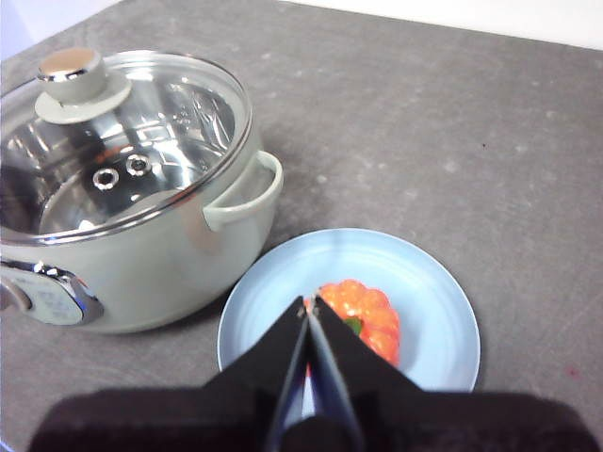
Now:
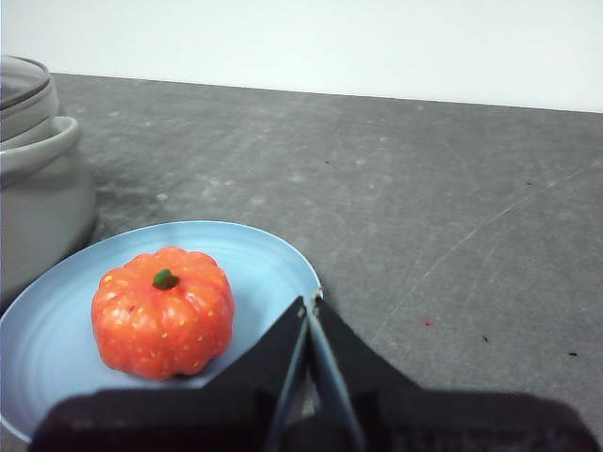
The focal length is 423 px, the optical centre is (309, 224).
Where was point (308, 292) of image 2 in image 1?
[462, 322]
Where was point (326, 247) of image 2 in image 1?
[478, 264]
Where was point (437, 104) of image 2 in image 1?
out of view
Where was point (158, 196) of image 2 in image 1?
[318, 177]
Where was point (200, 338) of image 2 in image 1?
hidden
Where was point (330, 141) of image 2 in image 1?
[488, 113]
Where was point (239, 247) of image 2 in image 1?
[398, 258]
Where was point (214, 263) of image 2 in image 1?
[387, 301]
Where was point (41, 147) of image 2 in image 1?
[260, 201]
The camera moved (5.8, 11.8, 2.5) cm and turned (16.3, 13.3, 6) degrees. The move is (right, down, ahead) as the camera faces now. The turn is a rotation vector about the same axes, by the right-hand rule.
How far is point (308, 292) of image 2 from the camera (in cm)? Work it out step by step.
Same point in image 1: (462, 322)
Lens distortion: small
Corrected for the turn = (462, 322) rotated by (-16.3, -13.3, -6) degrees = (384, 438)
Disparity in y = 438 - 292 = 146 px
Pixels from centre = 438 - 224 = 214 px
Depth = (focal length * move down - pixels from centre * move ahead) / disparity = (423 * 11.8 - 214 * 2.5) / 146 = (4991.4 - 535) / 146 = 4456.4 / 146 = 30.5 cm
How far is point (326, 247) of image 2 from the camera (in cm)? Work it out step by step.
Same point in image 1: (478, 264)
Lens distortion: small
Corrected for the turn = (478, 264) rotated by (-16.3, -13.3, -6) degrees = (388, 372)
Disparity in y = 372 - 247 = 125 px
Pixels from centre = 372 - 224 = 148 px
Depth = (focal length * move down - pixels from centre * move ahead) / disparity = (423 * 11.8 - 148 * 2.5) / 125 = (4991.4 - 370) / 125 = 4621.4 / 125 = 37.0 cm
